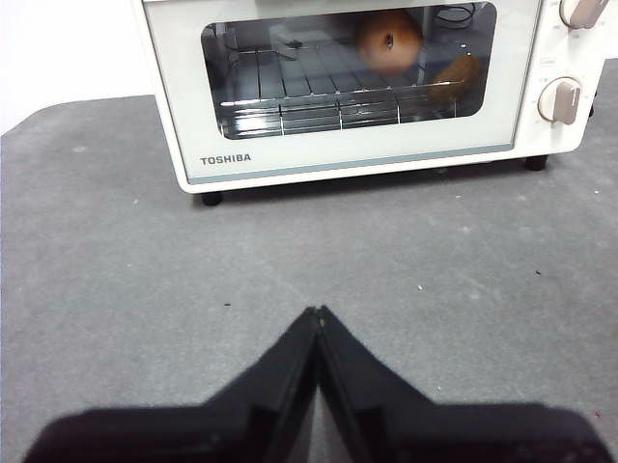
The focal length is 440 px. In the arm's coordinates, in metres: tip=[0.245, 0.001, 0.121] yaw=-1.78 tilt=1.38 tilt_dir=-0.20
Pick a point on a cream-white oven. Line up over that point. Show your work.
Cream-white oven: pixel (367, 145)
Where the gripper would land: below the picture
Gap right in the picture ≈ 0.043 m
Gap up in the picture ≈ 0.275 m
Picture right, in the arm's axes = (cos(yaw), sin(yaw)) = (cos(-1.78), sin(-1.78)) = (-0.208, -0.978)
Picture up, in the arm's axes = (-sin(yaw), cos(yaw)) = (0.978, -0.208)
Move = gap right × picture right + gap up × picture up = 0.043 × (-0.208, -0.978) + 0.275 × (0.978, -0.208) = (0.260, -0.099) m
Target = tip + move = (0.245, 0.001) + (0.260, -0.099) = (0.505, -0.098) m
Length of the move = √(0.260² + (-0.099)²) = 0.278 m
Lined up already (within 0.02 m)? 0.278 ≥ 0.02, so no
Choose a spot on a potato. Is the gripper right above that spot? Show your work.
Potato: pixel (389, 41)
Where the gripper would land: below the picture
Gap right in the picture ≈ 0.059 m
Gap up in the picture ≈ 0.277 m
Picture right, in the arm's axes = (cos(yaw), sin(yaw)) = (cos(-1.78), sin(-1.78)) = (-0.208, -0.978)
Picture up, in the arm's axes = (-sin(yaw), cos(yaw)) = (0.978, -0.208)
Move = gap right × picture right + gap up × picture up = 0.059 × (-0.208, -0.978) + 0.277 × (0.978, -0.208) = (0.259, -0.115) m
Target = tip + move = (0.245, 0.001) + (0.259, -0.115) = (0.504, -0.114) m
Length of the move = √(0.259² + (-0.115)²) = 0.283 m
Lined up (within 0.02 m)? 0.283 ≥ 0.02, so no
